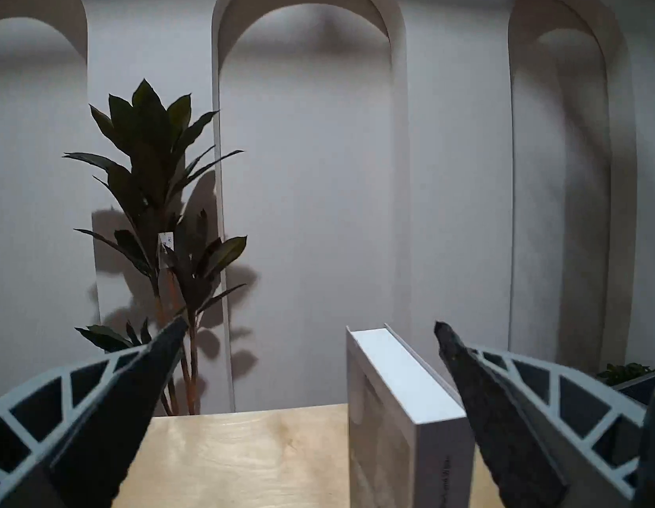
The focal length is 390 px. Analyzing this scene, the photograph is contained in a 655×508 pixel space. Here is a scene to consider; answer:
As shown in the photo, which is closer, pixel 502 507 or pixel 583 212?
pixel 502 507

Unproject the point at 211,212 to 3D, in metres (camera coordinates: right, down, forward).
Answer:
(-0.453, -0.159, 1.470)

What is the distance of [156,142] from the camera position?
44.93 inches

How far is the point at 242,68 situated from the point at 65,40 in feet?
2.615

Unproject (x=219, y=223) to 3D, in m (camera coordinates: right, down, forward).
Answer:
(-0.433, -0.121, 1.511)

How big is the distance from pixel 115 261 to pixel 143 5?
1.011 metres

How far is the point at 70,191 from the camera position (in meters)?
1.527

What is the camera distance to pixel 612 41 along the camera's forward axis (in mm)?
1784

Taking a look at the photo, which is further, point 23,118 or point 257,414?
point 23,118

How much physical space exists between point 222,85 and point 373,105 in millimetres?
681

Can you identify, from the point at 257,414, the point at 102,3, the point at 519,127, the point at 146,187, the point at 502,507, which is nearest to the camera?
the point at 502,507

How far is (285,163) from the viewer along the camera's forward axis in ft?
5.544

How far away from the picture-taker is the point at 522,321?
1998 millimetres

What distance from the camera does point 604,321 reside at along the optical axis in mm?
2091

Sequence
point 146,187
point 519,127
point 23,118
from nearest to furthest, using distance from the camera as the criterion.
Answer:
1. point 146,187
2. point 23,118
3. point 519,127

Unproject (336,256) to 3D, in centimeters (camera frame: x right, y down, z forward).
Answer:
(4.4, 1.4, 178.2)

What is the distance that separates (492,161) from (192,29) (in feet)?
4.472

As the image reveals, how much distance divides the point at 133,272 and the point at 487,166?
1548mm

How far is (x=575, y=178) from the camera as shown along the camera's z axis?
6.386 feet

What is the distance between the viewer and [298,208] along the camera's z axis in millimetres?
1725

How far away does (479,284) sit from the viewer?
1.711m

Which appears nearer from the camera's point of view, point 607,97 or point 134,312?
point 134,312

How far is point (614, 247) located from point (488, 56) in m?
1.271
